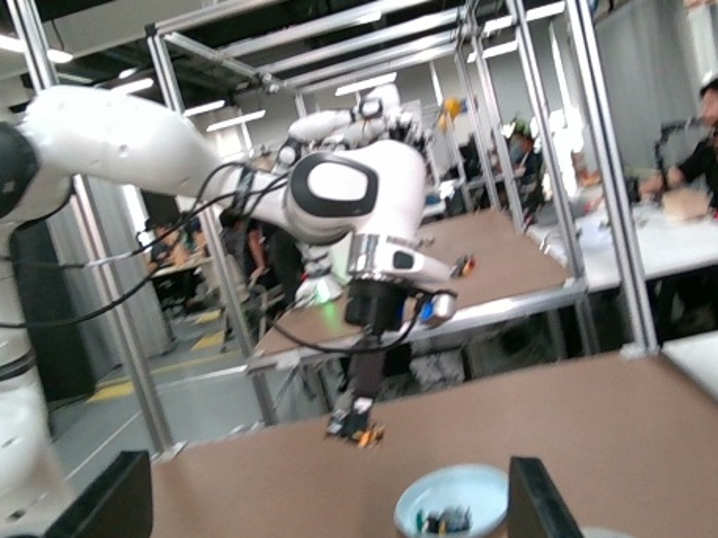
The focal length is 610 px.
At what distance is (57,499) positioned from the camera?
0.708m

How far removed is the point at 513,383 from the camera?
4.362 feet

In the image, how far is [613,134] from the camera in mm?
1227

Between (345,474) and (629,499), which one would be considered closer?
(629,499)

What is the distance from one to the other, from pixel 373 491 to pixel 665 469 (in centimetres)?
46.6

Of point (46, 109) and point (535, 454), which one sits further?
point (535, 454)

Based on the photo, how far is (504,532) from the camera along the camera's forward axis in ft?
2.812

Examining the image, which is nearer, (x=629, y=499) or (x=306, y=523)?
(x=629, y=499)

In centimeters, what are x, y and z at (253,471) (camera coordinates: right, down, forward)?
(-21.4, 41.0, 125.0)

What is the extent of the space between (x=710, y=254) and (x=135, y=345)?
1.769 metres

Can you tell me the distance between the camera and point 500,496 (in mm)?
925

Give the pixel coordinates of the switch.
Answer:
(377,435)

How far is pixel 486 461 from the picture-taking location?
41.21 inches

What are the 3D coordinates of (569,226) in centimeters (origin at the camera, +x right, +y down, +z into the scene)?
(71.3, -14.4, 202.4)

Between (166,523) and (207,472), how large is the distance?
0.540ft

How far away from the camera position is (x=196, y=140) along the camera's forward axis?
0.758 m

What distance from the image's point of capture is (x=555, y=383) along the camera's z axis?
4.176ft

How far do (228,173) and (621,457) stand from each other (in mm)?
741
